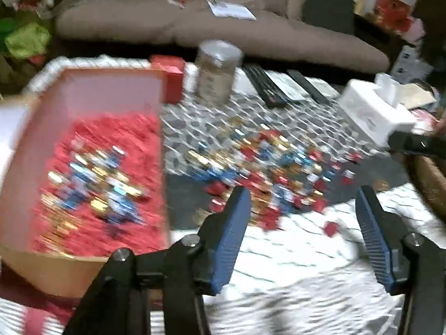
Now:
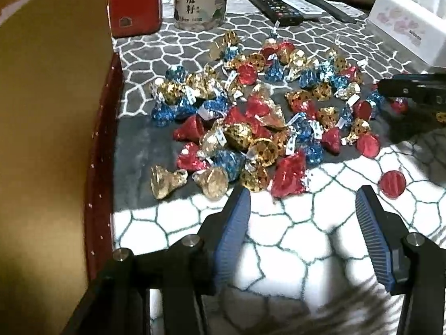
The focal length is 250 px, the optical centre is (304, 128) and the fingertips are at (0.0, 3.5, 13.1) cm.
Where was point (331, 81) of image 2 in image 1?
[302, 161]
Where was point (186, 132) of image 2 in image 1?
[213, 189]
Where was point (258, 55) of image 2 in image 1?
[256, 140]
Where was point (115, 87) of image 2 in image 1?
[159, 150]
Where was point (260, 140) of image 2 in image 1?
[257, 199]
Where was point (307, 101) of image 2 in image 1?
[284, 177]
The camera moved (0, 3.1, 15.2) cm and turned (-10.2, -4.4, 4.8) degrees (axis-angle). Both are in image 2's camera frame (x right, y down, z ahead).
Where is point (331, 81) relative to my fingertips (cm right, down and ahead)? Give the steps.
Match in image 1: (302, 161)
Lens distortion: small
Without the rotation = (302, 161) rotated by (10.2, 4.4, -4.8) degrees = (322, 116)
Disparity in y = 116 - 81 = 35 px
Pixels from centre = 116 - 128 = -12 px
Depth = (focal length · move down - pixels from centre · move ahead) / disparity = (250 · 3.1 - (-12) · 15.2) / 35 = (775 - (-182.4)) / 35 = 957.4 / 35 = 27.4 cm
Right of the camera ≈ 3.1 cm
Down from the camera ≈ -5.2 cm
Offset = (right, down, depth) - fingertips = (3.1, -5.2, 27.4) - (0.0, 3.5, 13.1) = (3.1, -8.7, 14.3) cm
Between the fingers? no
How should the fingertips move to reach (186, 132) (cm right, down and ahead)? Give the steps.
Match in image 1: (213, 189)
Lens distortion: large, but it has little effect on this depth
Without the rotation = (213, 189) rotated by (10.2, 4.4, -4.8) degrees = (240, 149)
Disparity in x = 240 - 186 = 54 px
Pixels from centre = 240 - 304 = -64 px
Depth = (focal length · move right - pixels from centre · move ahead) / disparity = (250 · 0 - (-64) · 15.2) / 54 = (0 - (-972.8)) / 54 = 972.8 / 54 = 18.0 cm
Right of the camera ≈ -9.2 cm
Down from the camera ≈ 0.2 cm
Offset = (right, down, depth) - fingertips = (-9.2, 0.2, 18.0) - (0.0, 3.5, 13.1) = (-9.2, -3.3, 4.9) cm
Between the fingers? no
